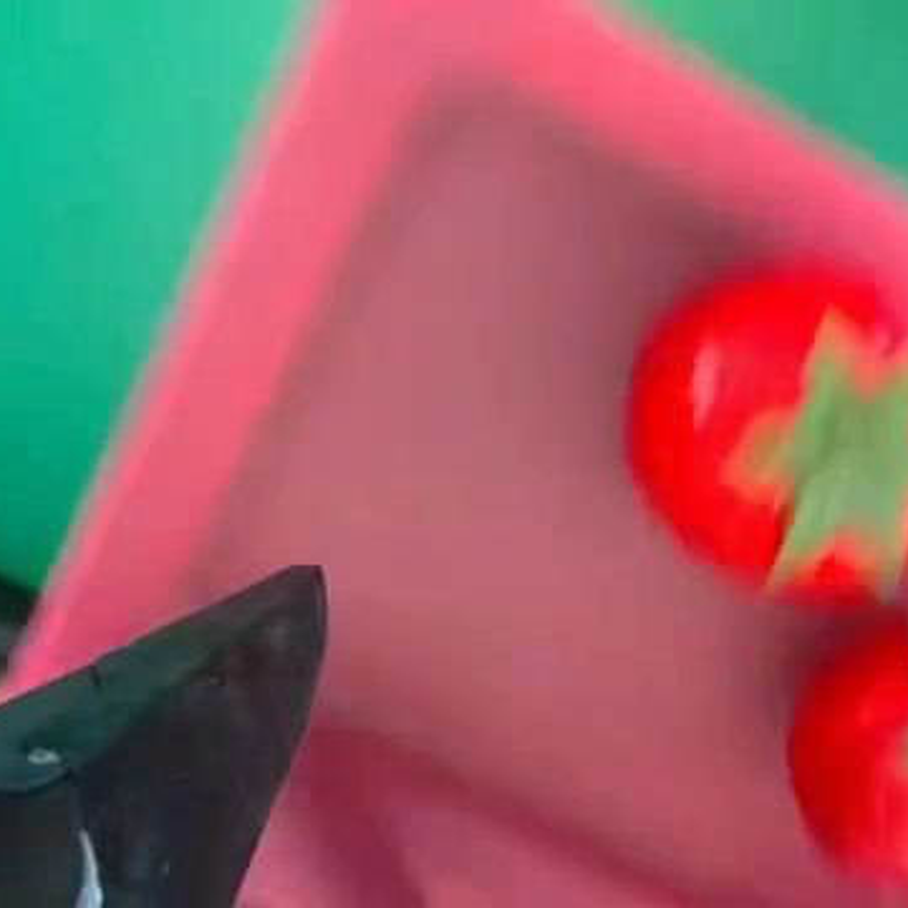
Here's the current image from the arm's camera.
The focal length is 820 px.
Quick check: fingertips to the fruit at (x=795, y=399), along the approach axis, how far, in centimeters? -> roughly 6.3 centimeters
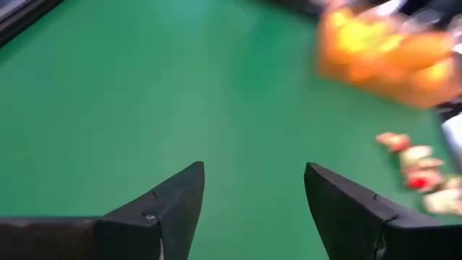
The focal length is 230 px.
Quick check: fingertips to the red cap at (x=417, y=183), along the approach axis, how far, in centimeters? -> roughly 19.1 centimeters
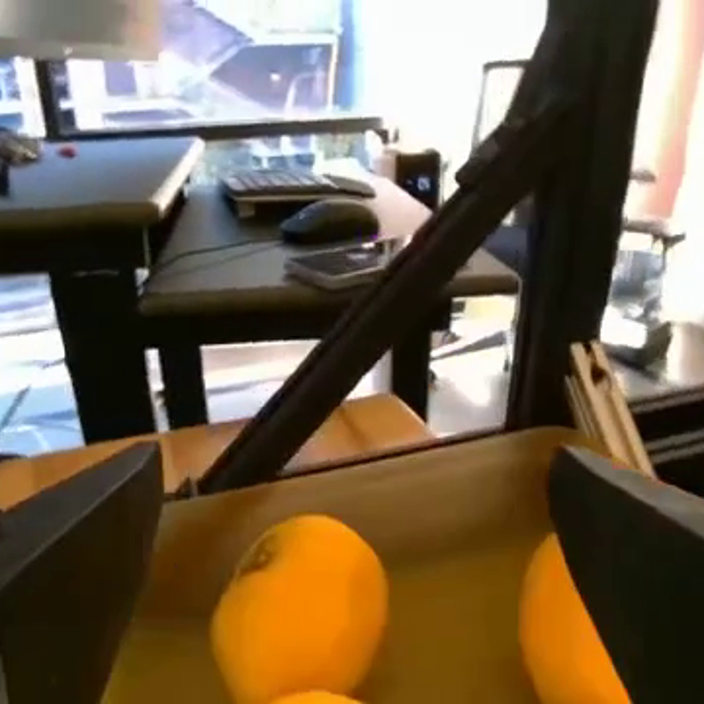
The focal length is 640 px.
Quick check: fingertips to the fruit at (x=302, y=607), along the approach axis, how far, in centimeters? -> roughly 9.3 centimeters
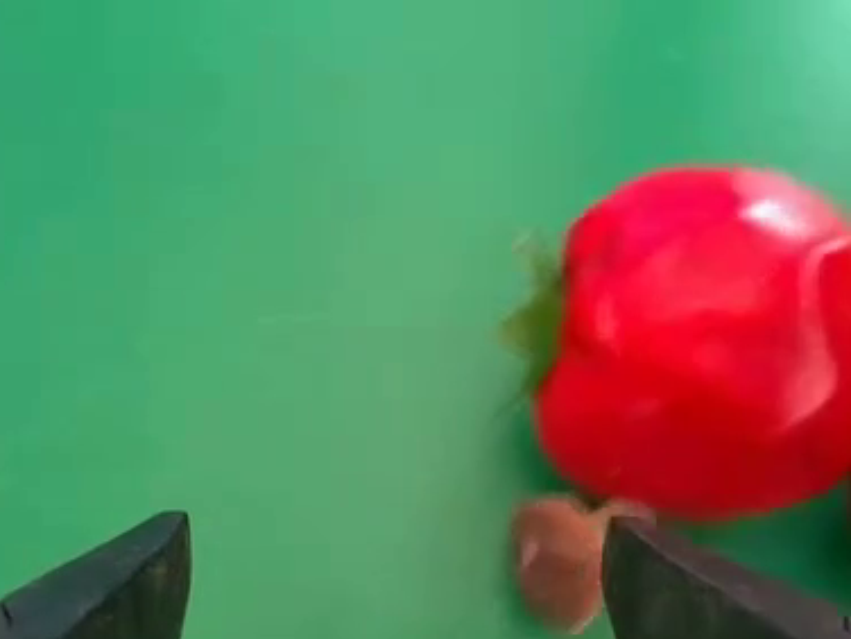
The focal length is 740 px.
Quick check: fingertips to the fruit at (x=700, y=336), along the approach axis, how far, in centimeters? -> roughly 2.2 centimeters
